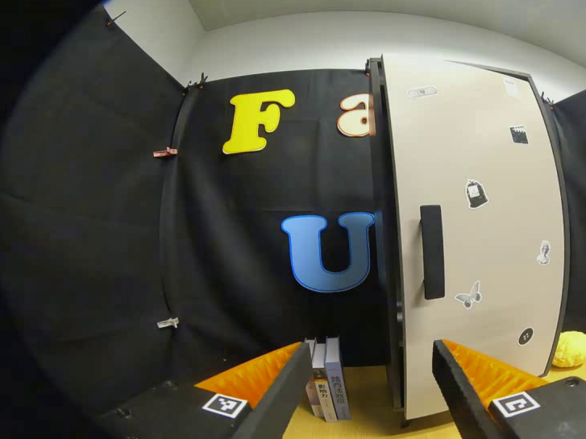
Checking: how far is point column 570, row 325 from my camera right now (cm)? Leave out the unit.

54.5

Let me know the depth of point column 268, row 378. (Unit: cm) Leave out the unit.

10.6

how far apart point column 212, row 142 and point column 249, row 58
(Unit: cm) Leave out the unit.

52.5

How far into the scene is point column 249, row 58, counting from the camera (cm)? Leave out the unit.

100.8

What is the depth value of point column 558, row 70 (cm)? Leave out the unit.

65.8

